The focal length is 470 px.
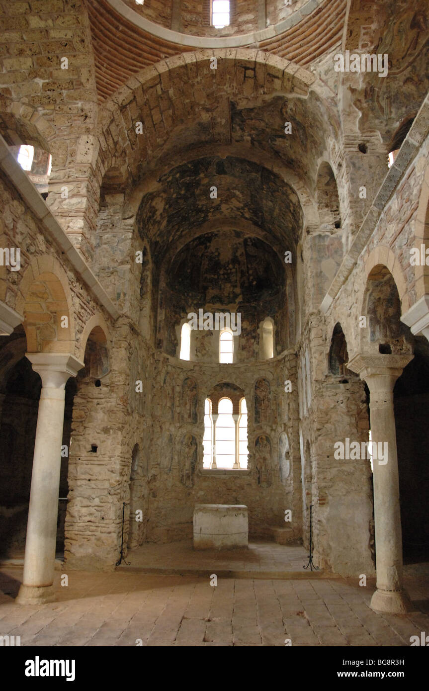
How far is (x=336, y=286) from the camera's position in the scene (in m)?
9.68

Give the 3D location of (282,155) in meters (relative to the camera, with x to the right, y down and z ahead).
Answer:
(1.93, -5.42, 13.38)

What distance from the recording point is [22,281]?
6.95 meters

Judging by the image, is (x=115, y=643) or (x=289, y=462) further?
(x=289, y=462)

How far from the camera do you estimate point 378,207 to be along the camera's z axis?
22.1 feet

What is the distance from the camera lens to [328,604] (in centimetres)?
795

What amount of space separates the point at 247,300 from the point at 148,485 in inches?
326

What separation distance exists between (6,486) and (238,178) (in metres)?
11.8

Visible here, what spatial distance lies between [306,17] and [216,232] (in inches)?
309

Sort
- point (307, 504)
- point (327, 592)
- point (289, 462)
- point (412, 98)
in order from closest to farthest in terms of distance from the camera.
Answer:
1. point (327, 592)
2. point (412, 98)
3. point (307, 504)
4. point (289, 462)

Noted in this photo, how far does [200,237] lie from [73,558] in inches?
466

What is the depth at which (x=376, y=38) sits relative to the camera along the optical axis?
10.2 meters

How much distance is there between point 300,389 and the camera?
567 inches

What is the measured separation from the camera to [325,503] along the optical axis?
10445 mm

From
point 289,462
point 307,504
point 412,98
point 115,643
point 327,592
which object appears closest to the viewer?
point 115,643

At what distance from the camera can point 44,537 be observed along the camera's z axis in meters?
8.20

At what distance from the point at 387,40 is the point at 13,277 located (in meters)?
9.32

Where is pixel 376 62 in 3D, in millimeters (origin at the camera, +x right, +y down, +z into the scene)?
(3579, -6253, 10344)

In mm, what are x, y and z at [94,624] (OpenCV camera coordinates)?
(-1774, 4109, 6906)

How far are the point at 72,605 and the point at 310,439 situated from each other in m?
6.57

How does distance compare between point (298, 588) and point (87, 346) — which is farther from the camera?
point (87, 346)

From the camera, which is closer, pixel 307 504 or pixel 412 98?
pixel 412 98
